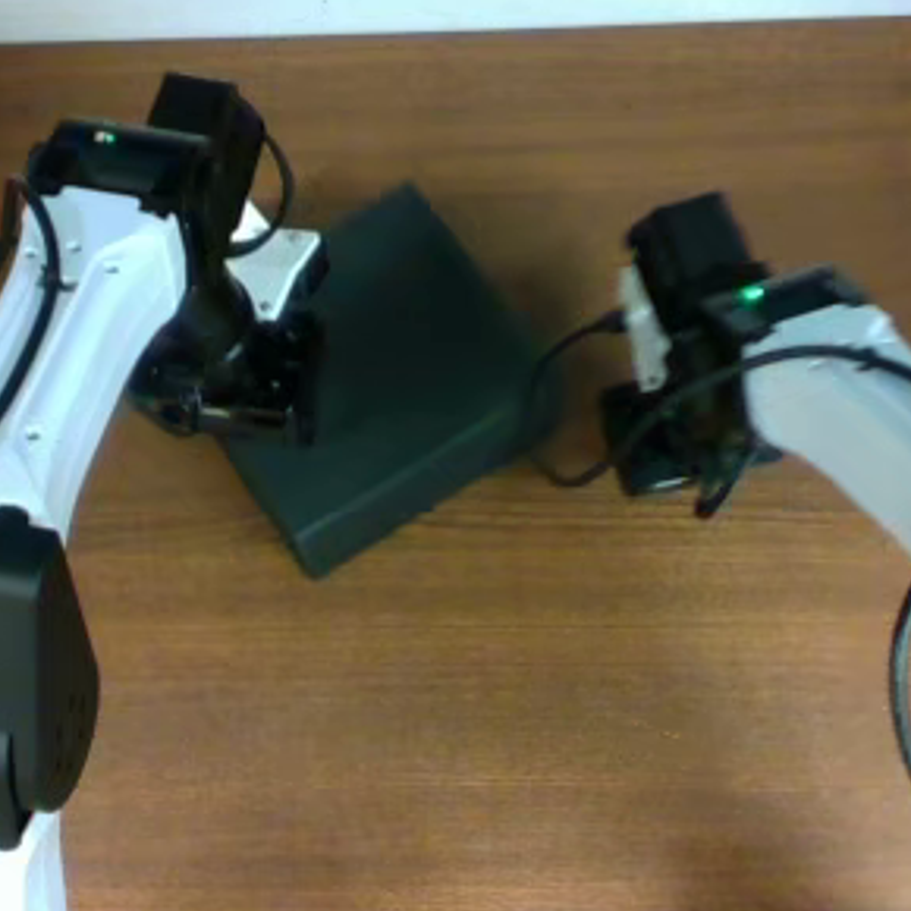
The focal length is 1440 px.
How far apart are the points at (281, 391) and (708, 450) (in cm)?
24.2
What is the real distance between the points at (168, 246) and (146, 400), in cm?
19.6
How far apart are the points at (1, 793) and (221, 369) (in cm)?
29.2
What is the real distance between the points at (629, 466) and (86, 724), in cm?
39.5
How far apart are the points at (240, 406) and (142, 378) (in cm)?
6.4
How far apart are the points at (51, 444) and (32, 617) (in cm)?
7.3
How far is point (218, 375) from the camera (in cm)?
75.9
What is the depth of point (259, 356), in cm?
77.3
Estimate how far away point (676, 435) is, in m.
0.815
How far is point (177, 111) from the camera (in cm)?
71.2
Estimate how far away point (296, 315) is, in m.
0.795
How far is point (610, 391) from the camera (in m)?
0.859
